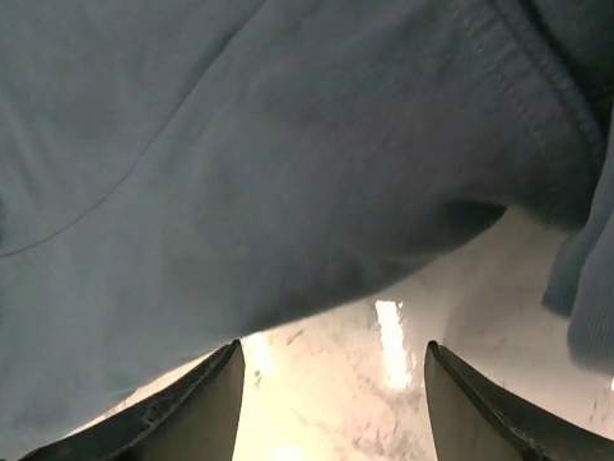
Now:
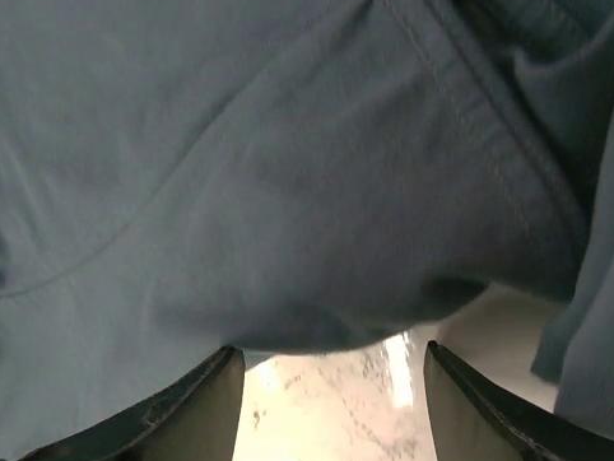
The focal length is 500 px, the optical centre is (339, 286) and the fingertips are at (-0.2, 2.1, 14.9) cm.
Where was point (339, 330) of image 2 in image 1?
[353, 268]
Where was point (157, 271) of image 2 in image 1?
[158, 220]
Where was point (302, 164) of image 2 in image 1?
[309, 96]
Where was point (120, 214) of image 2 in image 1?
[119, 162]
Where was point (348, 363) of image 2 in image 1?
[352, 316]
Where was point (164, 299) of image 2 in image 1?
[167, 250]
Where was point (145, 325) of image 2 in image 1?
[147, 278]
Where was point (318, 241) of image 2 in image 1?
[328, 173]
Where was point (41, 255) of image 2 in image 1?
[38, 211]
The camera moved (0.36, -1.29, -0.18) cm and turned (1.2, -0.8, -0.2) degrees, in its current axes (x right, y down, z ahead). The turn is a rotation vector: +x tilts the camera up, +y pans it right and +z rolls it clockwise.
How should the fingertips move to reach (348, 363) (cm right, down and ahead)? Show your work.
In image 1: (352, 316)
Lens distortion: small
With the camera's turn undone = (352, 316) rotated by (-1.2, 0.8, 0.2) degrees = (359, 327)
Parallax in y = 327 - 363 = -36 px
Pixels from centre = 327 - 286 = 41 px
Depth = (focal length * move down - pixels from centre * move ahead) / parallax = (500 * (-1.29) - 41 * (-0.18)) / (-36) = (-645 - (-7.38)) / (-36) = -637.62 / (-36) = 17.7 cm
Right of the camera = (x - centre x) * depth / focal length = (348 - 339) * 17.7 / 500 = 0.3 cm
Down from the camera = (y - centre y) * depth / focal length = (363 - 286) * 17.7 / 500 = 2.7 cm
Offset = (right, down, depth) - fingertips = (0.3, 2.7, 17.7) - (-0.2, 2.1, 14.9) = (0.5, 0.6, 2.8) cm
Would the fingertips close on that exact spot? no
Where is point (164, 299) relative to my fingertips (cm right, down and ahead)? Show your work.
In image 1: (167, 250)
Lens distortion: small
With the camera's turn undone = (167, 250) rotated by (-1.2, 0.8, 0.2) degrees = (175, 260)
Parallax in y = 260 - 299 = -39 px
Pixels from centre = 260 - 286 = -26 px
Depth = (focal length * move down - pixels from centre * move ahead) / parallax = (500 * (-1.29) - (-26) * (-0.18)) / (-39) = (-645 - 4.68) / (-39) = -649.68 / (-39) = 16.7 cm
Right of the camera = (x - centre x) * depth / focal length = (164 - 339) * 16.7 / 500 = -5.8 cm
Down from the camera = (y - centre y) * depth / focal length = (299 - 286) * 16.7 / 500 = 0.4 cm
Offset = (right, down, depth) - fingertips = (-5.8, 0.4, 16.7) - (-0.2, 2.1, 14.9) = (-5.6, -1.7, 1.8) cm
Would the fingertips close on that exact spot? no
